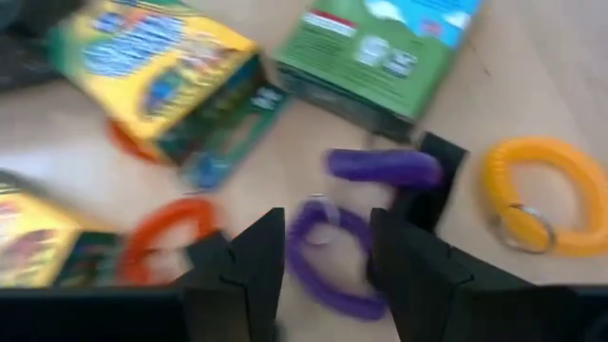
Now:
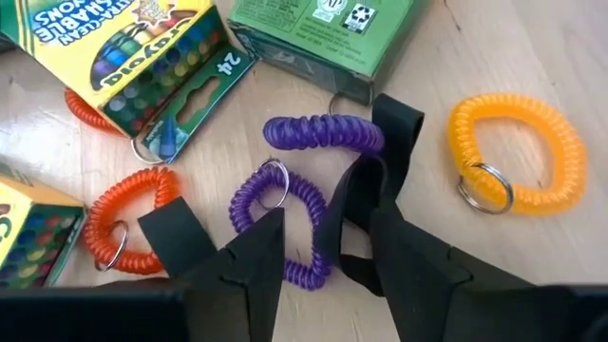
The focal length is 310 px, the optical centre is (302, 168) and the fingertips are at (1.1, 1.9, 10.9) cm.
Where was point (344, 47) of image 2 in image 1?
[386, 90]
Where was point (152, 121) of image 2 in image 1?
[195, 152]
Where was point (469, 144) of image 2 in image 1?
[506, 185]
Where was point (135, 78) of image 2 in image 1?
[185, 112]
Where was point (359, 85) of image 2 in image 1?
[399, 125]
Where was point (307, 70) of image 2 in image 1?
[346, 109]
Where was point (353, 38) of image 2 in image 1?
[395, 82]
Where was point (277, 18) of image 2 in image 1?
[323, 61]
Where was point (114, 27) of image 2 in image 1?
[162, 62]
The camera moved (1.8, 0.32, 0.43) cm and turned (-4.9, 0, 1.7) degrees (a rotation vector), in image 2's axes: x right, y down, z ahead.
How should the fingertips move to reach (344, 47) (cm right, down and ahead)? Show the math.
Same point in image 1: (386, 90)
Lens distortion: small
With the camera's turn undone = (386, 90) rotated by (4.9, 0, -1.7) degrees = (385, 59)
Shift in x = 385 − 344 = 41 px
Pixels from centre = 385 − 302 = 83 px
Depth = (focal length × move right − pixels from centre × move ahead) / shift = (310 × 1.8 − 83 × 0.43) / 41 = (558 − 35.69) / 41 = 522.31 / 41 = 12.7 cm
Right of the camera = (x − centre x) × depth / focal length = (344 − 302) × 12.7 / 310 = 1.7 cm
Down from the camera = (y − centre y) × depth / focal length = (47 − 168) × 12.7 / 310 = -5.0 cm
From the fingertips = (right, down, depth) − fingertips = (1.7, -5.0, 12.7) − (1.1, 1.9, 10.9) = (0.6, -6.9, 1.8) cm
Between the fingers? no
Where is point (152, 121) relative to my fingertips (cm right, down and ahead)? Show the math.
Same point in image 1: (195, 152)
Lens distortion: small
With the camera's turn undone = (195, 152) rotated by (4.9, 0, -1.7) degrees = (193, 128)
Shift in x = 193 − 152 = 41 px
Pixels from centre = 193 − 302 = -109 px
Depth = (focal length × move right − pixels from centre × move ahead) / shift = (310 × 1.8 − (-109) × 0.43) / 41 = (558 − (-46.87)) / 41 = 604.87 / 41 = 14.8 cm
Right of the camera = (x − centre x) × depth / focal length = (152 − 302) × 14.8 / 310 = -7.2 cm
Down from the camera = (y − centre y) × depth / focal length = (121 − 168) × 14.8 / 310 = -2.2 cm
From the fingertips = (right, down, depth) − fingertips = (-7.2, -2.2, 14.8) − (1.1, 1.9, 10.9) = (-8.3, -4.1, 3.9) cm
Between the fingers? no
